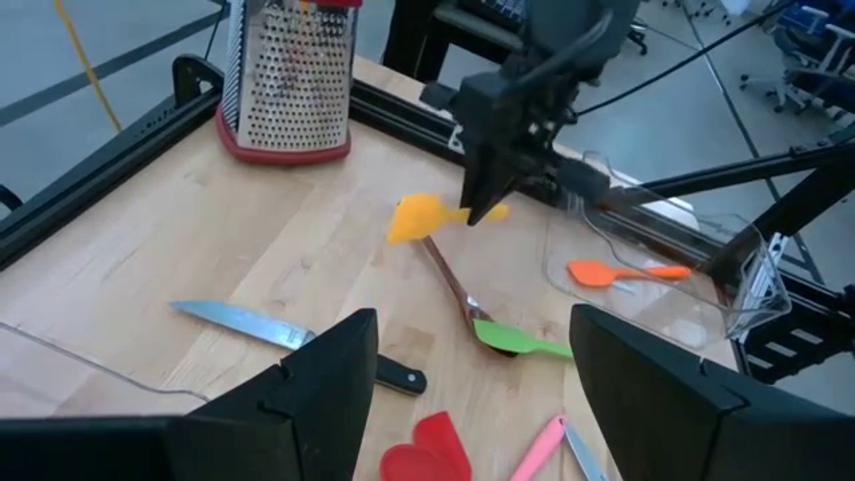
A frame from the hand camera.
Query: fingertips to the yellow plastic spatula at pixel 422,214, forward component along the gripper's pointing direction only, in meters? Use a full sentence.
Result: Moving straight along its axis, the tool tip reaches the level of the yellow plastic spatula at pixel 422,214 after 0.206 meters.
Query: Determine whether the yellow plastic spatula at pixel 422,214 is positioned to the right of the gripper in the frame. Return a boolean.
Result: False
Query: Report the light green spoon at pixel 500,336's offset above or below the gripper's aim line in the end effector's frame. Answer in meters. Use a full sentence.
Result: The gripper's vertical error to the light green spoon at pixel 500,336, expressed in its own frame, is 0.176 meters down.
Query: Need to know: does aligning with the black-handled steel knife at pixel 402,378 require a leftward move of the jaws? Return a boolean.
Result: True
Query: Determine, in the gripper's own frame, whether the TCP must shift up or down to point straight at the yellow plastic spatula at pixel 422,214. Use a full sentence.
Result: In the tool frame, pointing straight at the yellow plastic spatula at pixel 422,214 requires the gripper to move down.
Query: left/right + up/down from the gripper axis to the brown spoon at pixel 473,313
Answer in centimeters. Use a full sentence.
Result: The in-plane displacement from the gripper axis to the brown spoon at pixel 473,313 amounts to 3.3 centimeters right and 16.4 centimeters down.
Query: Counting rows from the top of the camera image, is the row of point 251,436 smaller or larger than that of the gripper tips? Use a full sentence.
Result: The row number is larger for point 251,436.
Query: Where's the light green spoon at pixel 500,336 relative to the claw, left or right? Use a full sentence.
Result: To line up with the light green spoon at pixel 500,336, the gripper must shift right.
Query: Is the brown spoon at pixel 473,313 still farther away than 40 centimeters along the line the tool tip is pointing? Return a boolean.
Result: False
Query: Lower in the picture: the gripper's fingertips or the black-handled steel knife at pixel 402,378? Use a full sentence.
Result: In the picture, the black-handled steel knife at pixel 402,378 appears lower than the gripper's fingertips.
